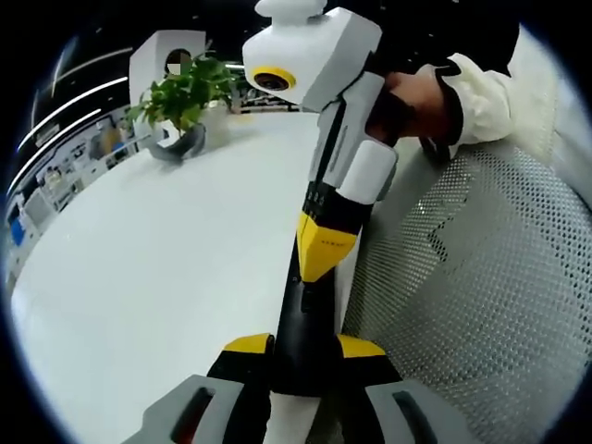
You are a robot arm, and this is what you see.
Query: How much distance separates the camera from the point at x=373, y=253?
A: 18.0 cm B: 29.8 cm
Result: A
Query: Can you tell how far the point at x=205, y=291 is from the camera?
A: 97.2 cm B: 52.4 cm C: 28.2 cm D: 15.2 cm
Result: D
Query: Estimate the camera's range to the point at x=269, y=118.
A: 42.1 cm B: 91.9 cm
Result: B
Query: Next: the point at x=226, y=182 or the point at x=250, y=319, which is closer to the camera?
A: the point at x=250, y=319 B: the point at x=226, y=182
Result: A
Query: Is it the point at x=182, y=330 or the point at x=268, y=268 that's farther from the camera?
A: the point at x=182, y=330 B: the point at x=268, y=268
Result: B
